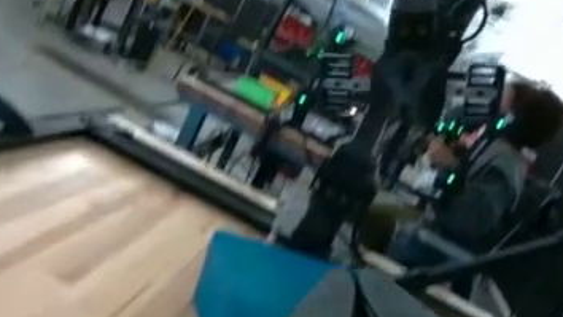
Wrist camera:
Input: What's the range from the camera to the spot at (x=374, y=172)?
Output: 2.3 ft
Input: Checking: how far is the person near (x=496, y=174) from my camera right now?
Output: 6.4 ft
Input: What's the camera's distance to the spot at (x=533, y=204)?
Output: 6.8 ft
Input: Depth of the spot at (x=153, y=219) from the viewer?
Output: 2.0 ft
